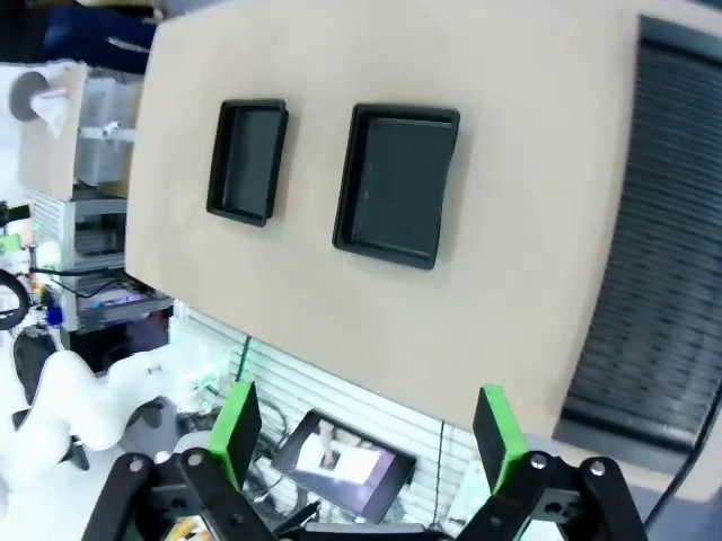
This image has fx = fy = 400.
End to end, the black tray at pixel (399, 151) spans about 19 cm.
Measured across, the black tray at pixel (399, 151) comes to 13 cm.
